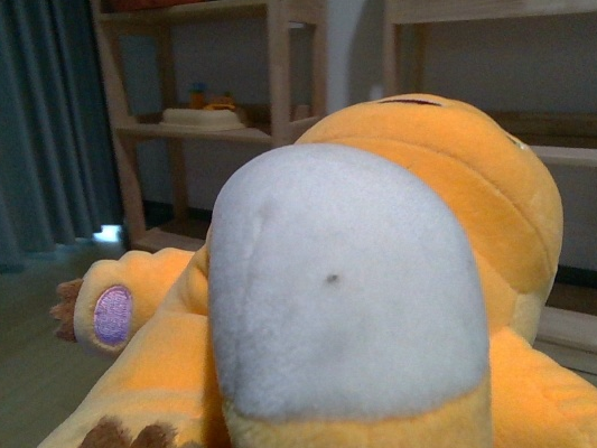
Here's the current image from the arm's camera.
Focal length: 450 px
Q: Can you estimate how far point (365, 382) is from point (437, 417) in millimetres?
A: 11
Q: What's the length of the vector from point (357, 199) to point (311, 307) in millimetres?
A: 19
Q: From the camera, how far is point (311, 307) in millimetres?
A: 66
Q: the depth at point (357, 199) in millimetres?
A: 73
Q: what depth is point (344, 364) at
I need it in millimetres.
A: 64
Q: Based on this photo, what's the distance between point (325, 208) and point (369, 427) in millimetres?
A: 33
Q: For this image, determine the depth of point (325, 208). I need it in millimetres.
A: 72
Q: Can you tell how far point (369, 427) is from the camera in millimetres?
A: 62
